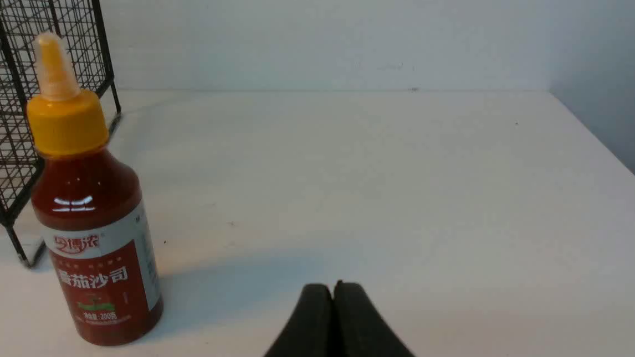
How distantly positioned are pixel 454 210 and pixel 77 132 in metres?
0.288

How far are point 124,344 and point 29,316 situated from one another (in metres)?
0.068

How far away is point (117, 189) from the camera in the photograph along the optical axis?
0.248m

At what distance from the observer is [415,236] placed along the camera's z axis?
1.249ft

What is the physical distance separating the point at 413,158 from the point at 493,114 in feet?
0.453

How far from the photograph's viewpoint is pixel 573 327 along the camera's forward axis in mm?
311

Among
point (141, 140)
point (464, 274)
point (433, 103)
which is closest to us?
point (464, 274)

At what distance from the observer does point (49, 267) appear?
0.343m

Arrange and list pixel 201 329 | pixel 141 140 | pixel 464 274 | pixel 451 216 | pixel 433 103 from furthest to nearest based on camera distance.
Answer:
pixel 433 103, pixel 141 140, pixel 451 216, pixel 464 274, pixel 201 329

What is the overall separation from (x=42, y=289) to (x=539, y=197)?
384 mm

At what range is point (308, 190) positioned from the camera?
42.8cm

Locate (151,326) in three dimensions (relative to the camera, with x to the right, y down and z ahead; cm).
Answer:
(-9.9, 8.9, 30.0)

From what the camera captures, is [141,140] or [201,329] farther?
[141,140]

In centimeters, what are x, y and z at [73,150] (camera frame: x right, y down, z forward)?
(-11.2, -1.3, 23.1)

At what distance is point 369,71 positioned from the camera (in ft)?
1.915

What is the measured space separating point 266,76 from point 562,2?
1.077ft

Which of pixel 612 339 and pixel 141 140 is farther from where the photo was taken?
pixel 141 140

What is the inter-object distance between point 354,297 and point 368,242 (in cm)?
27.2

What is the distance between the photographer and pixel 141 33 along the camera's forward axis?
546 millimetres

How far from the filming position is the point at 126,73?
571 mm

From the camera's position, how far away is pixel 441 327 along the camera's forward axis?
30.9 centimetres

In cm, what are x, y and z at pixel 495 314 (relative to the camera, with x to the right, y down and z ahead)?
(11.3, 8.7, 31.9)

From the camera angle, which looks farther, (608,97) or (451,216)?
(608,97)
